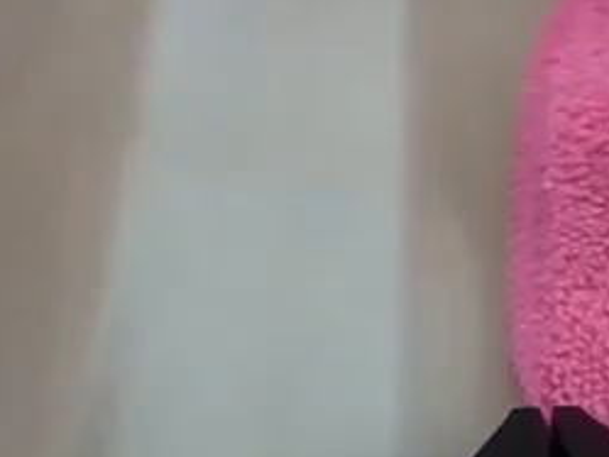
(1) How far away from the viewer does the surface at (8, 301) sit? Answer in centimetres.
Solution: 12.5 cm
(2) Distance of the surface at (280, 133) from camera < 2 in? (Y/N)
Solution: N
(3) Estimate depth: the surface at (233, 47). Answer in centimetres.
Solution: 14.9 cm
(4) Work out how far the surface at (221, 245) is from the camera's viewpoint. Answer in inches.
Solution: 5.1 in
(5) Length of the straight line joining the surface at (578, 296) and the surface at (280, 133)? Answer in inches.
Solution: 2.3 in
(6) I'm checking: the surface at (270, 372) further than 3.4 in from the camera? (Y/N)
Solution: Y
